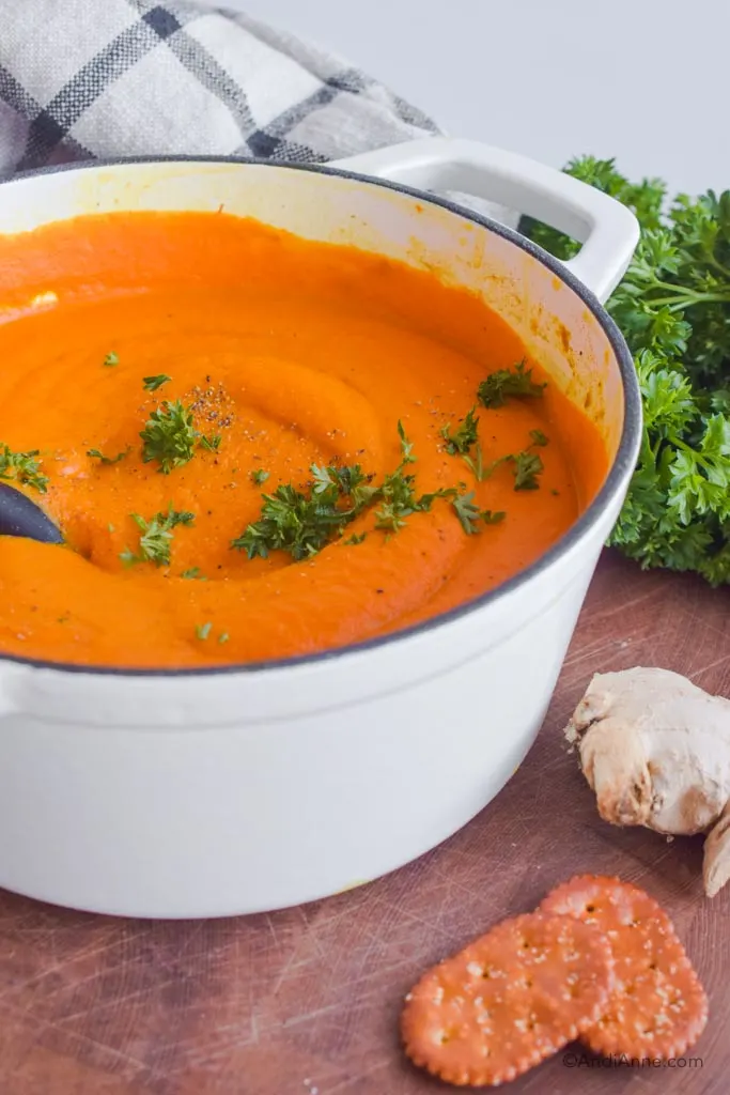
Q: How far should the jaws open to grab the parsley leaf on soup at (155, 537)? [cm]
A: 2.1 centimeters
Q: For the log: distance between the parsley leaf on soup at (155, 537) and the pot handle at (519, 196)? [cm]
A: 16.9 centimeters
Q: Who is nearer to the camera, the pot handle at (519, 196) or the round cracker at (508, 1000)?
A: The round cracker
